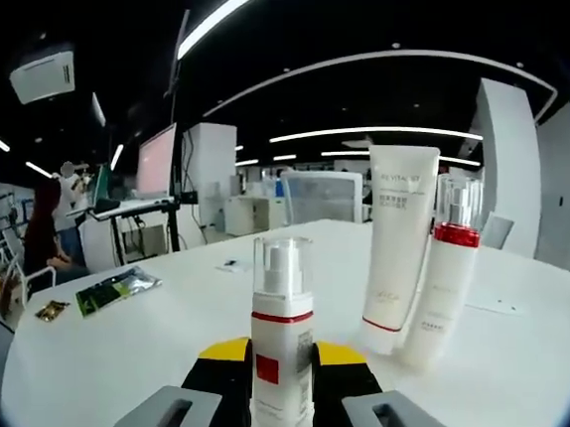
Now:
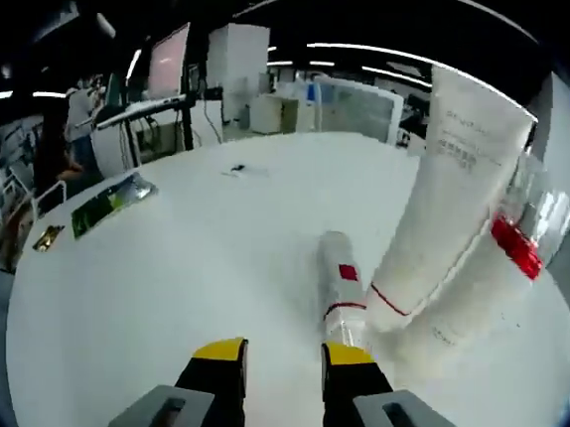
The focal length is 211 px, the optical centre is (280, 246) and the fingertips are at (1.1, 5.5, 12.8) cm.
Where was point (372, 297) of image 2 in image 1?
[367, 328]
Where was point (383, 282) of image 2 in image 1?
[371, 312]
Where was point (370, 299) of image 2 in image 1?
[366, 331]
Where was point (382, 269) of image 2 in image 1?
[367, 303]
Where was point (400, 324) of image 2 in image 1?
[397, 340]
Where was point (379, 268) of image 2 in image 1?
[366, 304]
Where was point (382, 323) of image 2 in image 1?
[384, 347]
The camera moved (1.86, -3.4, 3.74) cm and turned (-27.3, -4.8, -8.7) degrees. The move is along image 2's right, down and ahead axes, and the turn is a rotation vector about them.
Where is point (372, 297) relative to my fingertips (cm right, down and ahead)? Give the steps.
Same point in image 1: (367, 328)
Lens distortion: too large to triangulate
Estimated depth ≈ 14.8 cm
Right of the camera ≈ 7.1 cm
Down from the camera ≈ 3.9 cm
Offset = (right, down, depth) − fingertips = (7.1, 3.9, 14.8) − (1.1, 5.5, 12.8) = (6.0, -1.6, 2.0) cm
If I closed now, would that point be between the fingertips? no
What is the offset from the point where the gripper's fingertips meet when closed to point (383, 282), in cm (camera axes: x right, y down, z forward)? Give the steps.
Same point in image 1: (371, 312)
Lens distortion: too large to triangulate
Estimated depth ≈ 13.3 cm
Right of the camera ≈ 7.2 cm
Down from the camera ≈ 2.5 cm
Offset = (right, down, depth) − fingertips = (7.2, 2.5, 13.3) − (1.1, 5.5, 12.8) = (6.1, -3.0, 0.5) cm
If I closed now, would that point be between the fingertips? no
